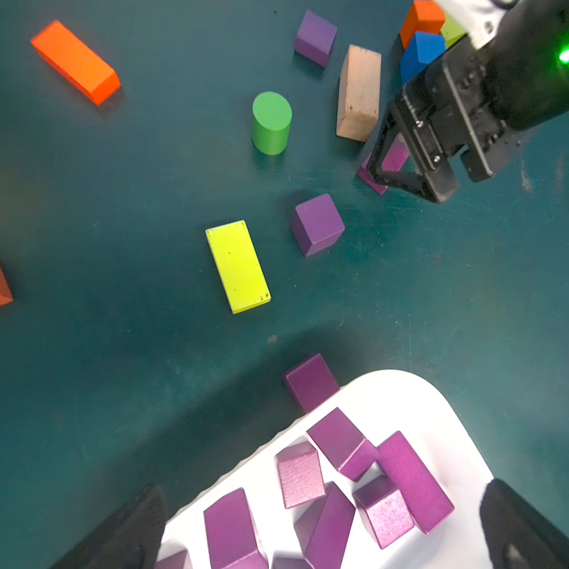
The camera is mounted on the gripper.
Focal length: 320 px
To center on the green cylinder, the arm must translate left.
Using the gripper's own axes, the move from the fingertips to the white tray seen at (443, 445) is 0.09 metres right, 0.10 metres down and 0.10 metres forward.
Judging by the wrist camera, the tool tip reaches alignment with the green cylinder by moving up.
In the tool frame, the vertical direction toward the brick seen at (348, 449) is down.
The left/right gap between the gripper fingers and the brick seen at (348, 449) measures 0.02 metres right.
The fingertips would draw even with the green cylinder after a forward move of 0.21 metres.
